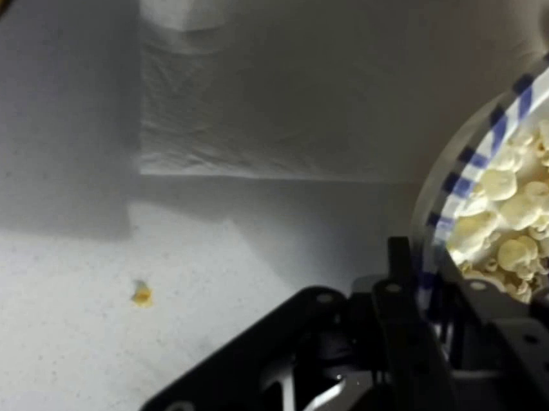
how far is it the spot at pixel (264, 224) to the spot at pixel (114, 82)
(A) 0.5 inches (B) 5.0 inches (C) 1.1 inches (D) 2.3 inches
D
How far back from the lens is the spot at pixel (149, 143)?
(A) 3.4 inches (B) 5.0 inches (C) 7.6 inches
B
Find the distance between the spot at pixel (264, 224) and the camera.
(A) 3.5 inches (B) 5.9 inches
B
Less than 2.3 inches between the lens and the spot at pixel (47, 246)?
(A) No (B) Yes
A
